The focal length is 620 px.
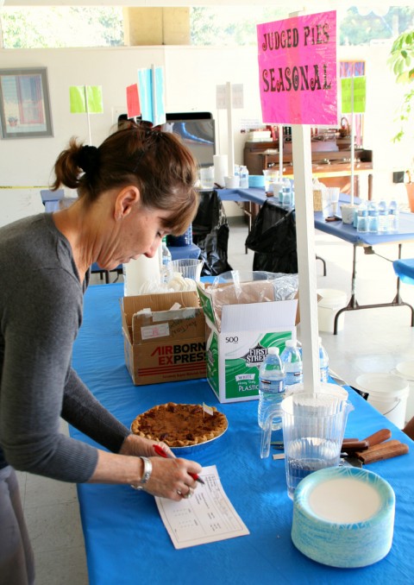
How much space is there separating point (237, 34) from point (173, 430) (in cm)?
781

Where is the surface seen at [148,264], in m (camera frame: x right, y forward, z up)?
(-0.22, 2.33, 0.11)

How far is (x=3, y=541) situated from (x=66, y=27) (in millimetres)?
7932

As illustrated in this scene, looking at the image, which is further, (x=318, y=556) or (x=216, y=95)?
(x=216, y=95)

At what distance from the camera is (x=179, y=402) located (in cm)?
170

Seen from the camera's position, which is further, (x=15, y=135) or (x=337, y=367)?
(x=15, y=135)

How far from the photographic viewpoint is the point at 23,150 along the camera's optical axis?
8.09 meters

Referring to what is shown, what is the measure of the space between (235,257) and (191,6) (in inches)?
126

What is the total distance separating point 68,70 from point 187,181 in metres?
7.43

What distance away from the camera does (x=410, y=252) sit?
637cm

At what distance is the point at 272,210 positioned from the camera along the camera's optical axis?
4570mm

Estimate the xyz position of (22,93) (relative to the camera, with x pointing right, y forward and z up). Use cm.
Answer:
(-236, 792, 255)

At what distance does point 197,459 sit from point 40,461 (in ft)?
1.56

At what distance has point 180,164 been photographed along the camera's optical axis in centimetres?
116

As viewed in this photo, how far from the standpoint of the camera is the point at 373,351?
12.7 ft

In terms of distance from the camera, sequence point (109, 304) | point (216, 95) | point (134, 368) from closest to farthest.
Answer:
point (134, 368) < point (109, 304) < point (216, 95)

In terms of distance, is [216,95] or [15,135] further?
[15,135]

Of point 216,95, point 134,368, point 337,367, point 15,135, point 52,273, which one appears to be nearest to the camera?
point 52,273

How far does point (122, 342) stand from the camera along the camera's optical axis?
2.18 m

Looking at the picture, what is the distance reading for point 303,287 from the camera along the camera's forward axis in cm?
133

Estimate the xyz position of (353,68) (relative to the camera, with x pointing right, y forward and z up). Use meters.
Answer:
(2.01, 8.49, 3.08)

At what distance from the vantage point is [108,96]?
8.03 meters

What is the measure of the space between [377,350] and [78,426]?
2.85m
